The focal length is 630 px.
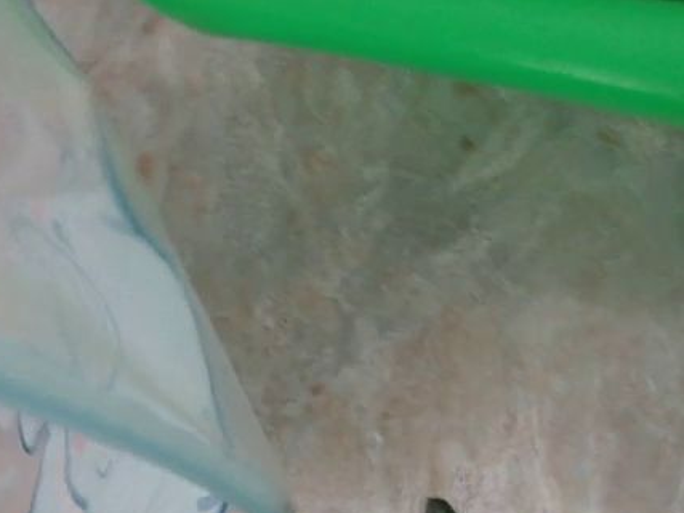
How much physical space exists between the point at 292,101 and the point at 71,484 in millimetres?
183

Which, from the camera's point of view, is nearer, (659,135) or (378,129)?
(659,135)

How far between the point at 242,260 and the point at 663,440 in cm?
14.7

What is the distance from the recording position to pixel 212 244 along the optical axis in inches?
9.32

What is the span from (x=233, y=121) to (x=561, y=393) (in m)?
0.15

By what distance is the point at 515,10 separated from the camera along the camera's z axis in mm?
92

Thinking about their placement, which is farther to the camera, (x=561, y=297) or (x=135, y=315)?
(x=135, y=315)

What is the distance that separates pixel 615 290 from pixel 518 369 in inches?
1.37

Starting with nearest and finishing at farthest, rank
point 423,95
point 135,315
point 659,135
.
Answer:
point 659,135, point 423,95, point 135,315

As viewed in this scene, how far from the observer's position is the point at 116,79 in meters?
0.27

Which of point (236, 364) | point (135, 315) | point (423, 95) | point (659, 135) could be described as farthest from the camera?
point (135, 315)

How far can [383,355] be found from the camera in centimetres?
20.1

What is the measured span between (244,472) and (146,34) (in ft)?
0.58

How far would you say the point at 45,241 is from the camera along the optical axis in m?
0.28

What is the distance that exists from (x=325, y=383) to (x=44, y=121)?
17.9 cm

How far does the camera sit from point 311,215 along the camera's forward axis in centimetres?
21.8

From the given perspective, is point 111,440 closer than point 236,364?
No

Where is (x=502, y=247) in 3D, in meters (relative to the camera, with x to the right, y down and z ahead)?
(0.047, -0.002, 0.186)

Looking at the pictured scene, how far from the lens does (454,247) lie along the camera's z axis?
193 mm

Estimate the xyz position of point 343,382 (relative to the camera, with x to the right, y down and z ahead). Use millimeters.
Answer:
(1, 42, 207)

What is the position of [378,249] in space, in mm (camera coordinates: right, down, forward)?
(12, -2, 205)

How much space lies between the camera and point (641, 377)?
0.544 feet

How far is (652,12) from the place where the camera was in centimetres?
8.4
